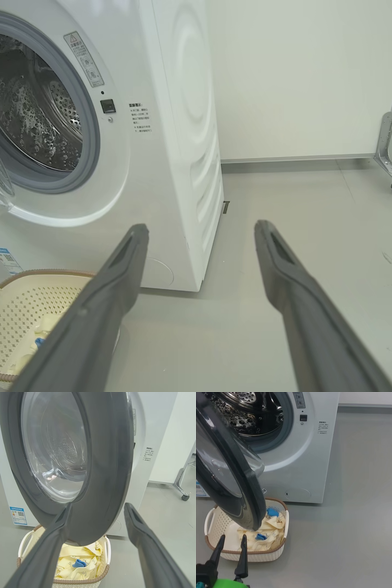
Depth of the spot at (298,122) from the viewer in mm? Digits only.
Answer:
1020
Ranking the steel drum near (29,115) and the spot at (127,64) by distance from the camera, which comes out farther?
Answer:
steel drum near (29,115)
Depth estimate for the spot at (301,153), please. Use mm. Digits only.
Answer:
1083
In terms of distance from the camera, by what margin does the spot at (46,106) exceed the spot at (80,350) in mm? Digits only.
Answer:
597
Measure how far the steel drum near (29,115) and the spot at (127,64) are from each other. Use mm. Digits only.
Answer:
381
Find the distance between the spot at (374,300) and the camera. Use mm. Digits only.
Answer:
587
